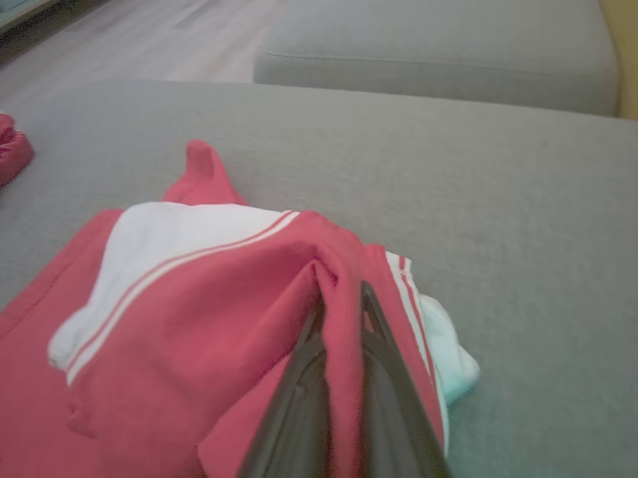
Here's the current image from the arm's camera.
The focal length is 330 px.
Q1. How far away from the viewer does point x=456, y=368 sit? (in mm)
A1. 141 millimetres from the camera.

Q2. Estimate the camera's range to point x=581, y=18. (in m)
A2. It's about 0.47 metres away.

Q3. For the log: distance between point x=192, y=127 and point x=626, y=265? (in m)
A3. About 0.38 metres apart.

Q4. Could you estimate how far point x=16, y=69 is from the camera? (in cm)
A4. 166 centimetres.

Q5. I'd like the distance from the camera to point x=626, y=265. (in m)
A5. Approximately 0.18 metres.

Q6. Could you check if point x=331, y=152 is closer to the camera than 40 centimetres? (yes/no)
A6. yes

